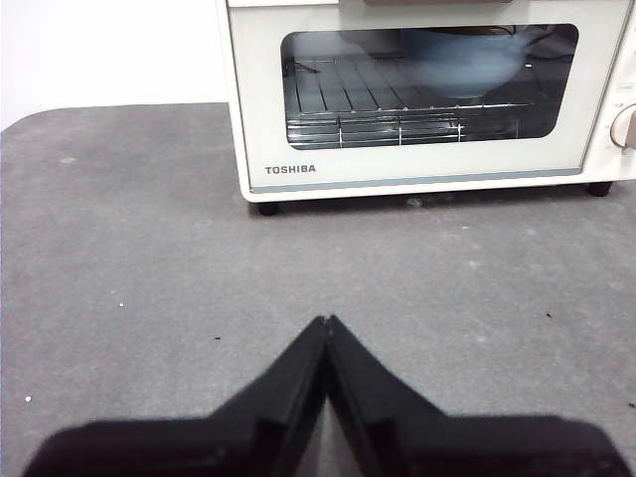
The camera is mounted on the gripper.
Is the rack at (x=397, y=119) more distant from the camera than 20 cm? Reply YES or NO.
YES
Is pixel (x=251, y=63) more distant from the camera than 40 cm? Reply YES or NO.
NO
Is pixel (x=524, y=106) more distant from the camera than 60 cm? Reply YES or NO.
NO
Is pixel (x=195, y=358) more distant from the camera than 13 cm? Reply YES or NO.
YES
Is pixel (x=546, y=276) more distant from the camera than 60 cm? Reply YES or NO.
NO
Is pixel (x=164, y=158) more distant from the camera than 24 cm? Reply YES or NO.
YES
